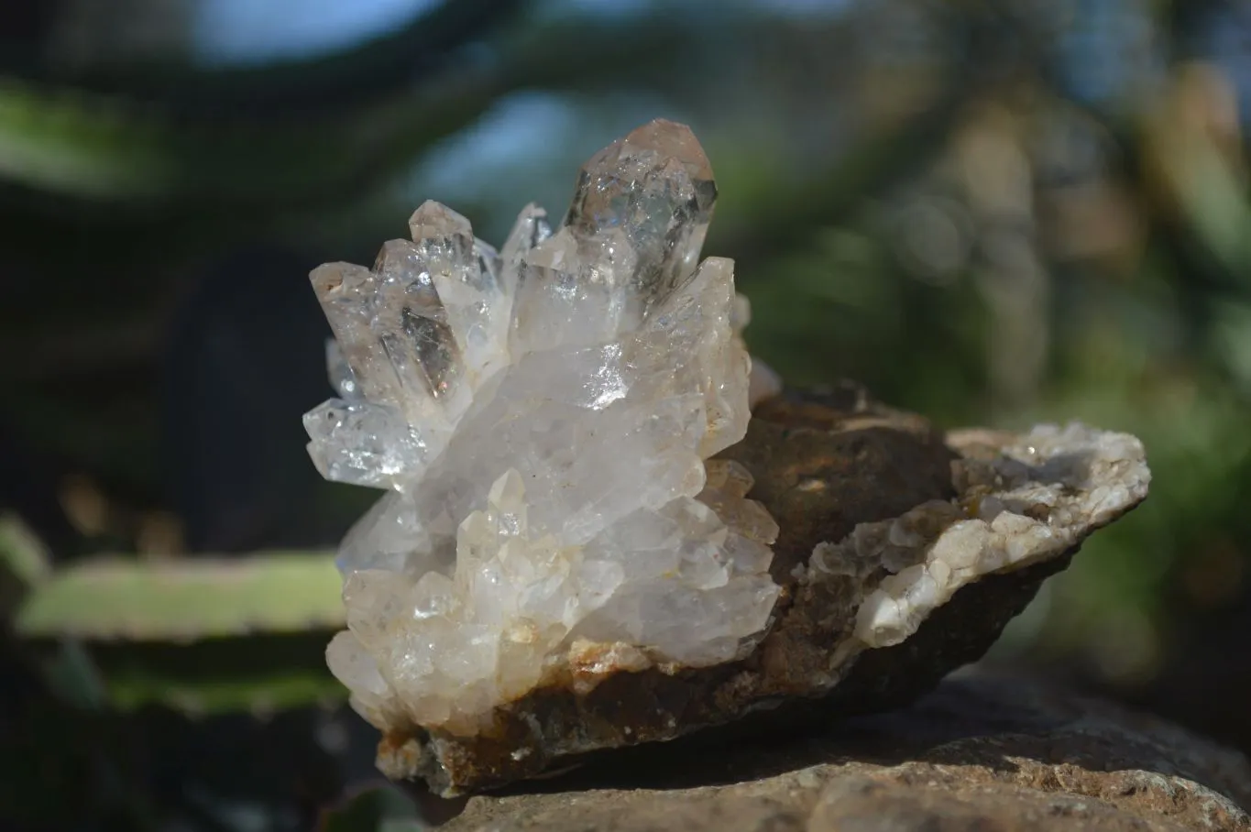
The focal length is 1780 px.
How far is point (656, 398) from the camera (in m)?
0.242
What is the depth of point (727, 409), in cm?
24.4
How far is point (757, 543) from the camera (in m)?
0.242
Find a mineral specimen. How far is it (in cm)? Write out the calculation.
Location: (650, 497)
Edge pixels: (312, 441), (1062, 560)
Apparent span = √((1062 - 312)² + (560 - 441)²) = 759 px
Actual span ≈ 10.5 cm
Distance from the camera = focal length × actual span / apparent span = 1780 × 10.5 / 759 = 24.6 cm
